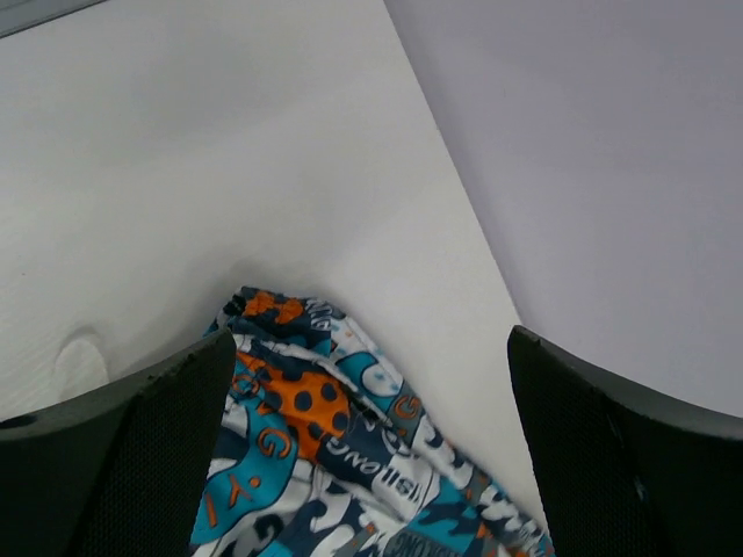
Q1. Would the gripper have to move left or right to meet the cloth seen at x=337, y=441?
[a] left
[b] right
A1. a

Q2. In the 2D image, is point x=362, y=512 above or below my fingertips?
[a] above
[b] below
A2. b

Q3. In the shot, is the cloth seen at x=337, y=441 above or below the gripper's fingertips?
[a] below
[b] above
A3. a

